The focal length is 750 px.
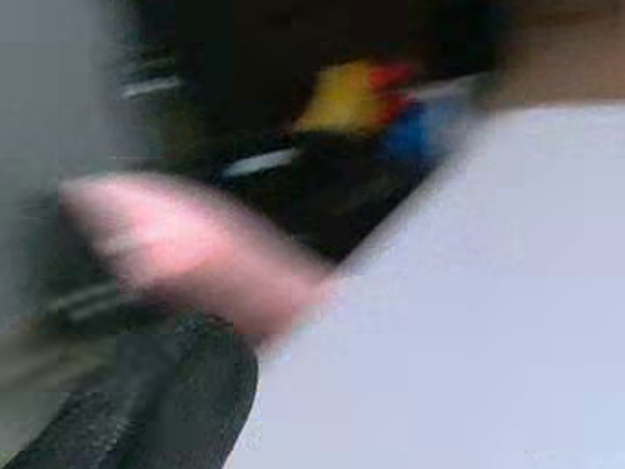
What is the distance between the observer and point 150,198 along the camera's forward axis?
91.9 centimetres

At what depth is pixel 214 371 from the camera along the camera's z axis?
8.9 centimetres

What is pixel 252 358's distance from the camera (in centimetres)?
10.5

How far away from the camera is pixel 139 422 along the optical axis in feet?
0.23

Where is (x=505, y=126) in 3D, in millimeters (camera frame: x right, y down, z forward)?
(208, -115, 797)

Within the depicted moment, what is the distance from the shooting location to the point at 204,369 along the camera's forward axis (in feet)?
0.28

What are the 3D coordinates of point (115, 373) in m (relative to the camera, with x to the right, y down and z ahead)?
(-0.020, 0.014, 0.079)

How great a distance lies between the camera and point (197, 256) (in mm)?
897

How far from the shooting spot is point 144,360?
81 millimetres

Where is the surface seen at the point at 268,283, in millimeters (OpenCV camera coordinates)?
(-51, 62, 922)

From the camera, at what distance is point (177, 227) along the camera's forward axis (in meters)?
0.90

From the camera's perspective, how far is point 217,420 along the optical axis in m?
0.09
